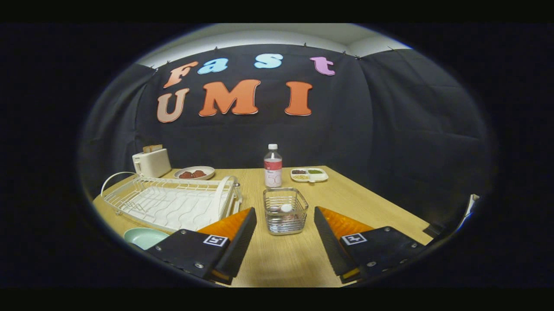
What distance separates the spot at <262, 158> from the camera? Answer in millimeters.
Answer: 764 mm
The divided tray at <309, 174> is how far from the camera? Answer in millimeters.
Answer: 600 mm
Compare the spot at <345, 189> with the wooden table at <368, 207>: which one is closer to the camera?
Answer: the wooden table at <368, 207>
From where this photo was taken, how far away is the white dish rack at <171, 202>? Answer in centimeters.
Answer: 31.4 cm
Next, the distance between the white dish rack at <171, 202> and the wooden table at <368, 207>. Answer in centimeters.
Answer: 57.5 cm
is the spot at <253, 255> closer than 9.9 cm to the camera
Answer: no
